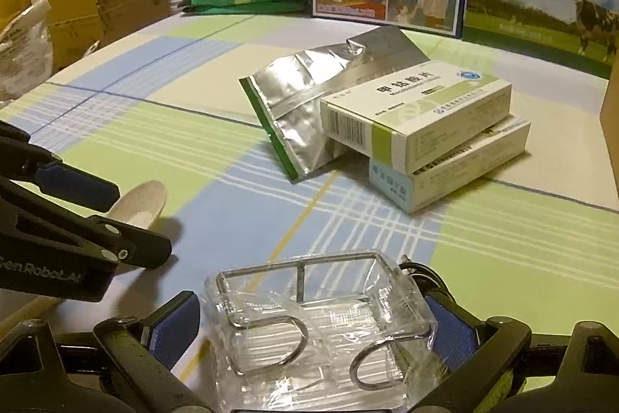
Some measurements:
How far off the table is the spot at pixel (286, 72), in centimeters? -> 5.0
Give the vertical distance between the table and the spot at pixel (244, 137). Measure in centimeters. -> 0.0
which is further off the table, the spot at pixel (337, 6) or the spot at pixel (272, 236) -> spot at pixel (337, 6)
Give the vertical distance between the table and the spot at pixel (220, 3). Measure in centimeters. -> 2.2
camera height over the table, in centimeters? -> 15.5
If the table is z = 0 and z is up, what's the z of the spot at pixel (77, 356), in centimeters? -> 8.0
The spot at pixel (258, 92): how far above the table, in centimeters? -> 3.9
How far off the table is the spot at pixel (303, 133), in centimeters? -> 2.0
